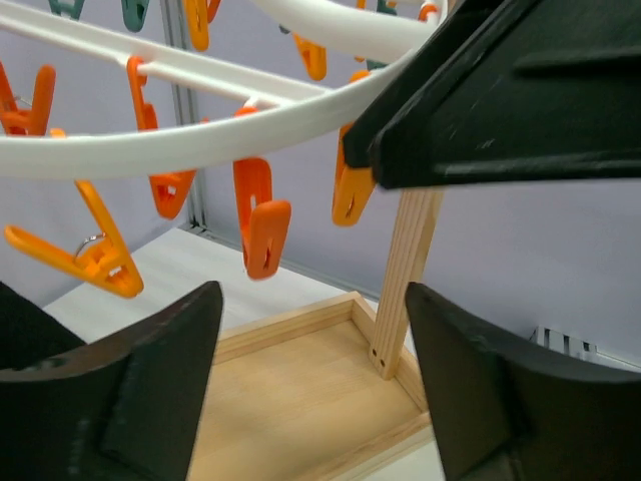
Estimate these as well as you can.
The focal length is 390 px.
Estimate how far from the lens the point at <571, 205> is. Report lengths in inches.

21.5 in

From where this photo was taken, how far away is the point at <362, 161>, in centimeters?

15.0 cm

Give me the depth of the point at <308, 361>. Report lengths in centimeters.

57.0 cm

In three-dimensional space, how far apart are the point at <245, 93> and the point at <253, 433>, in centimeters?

43.4 cm

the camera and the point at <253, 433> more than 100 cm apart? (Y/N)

N

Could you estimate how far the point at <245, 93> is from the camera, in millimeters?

156 mm

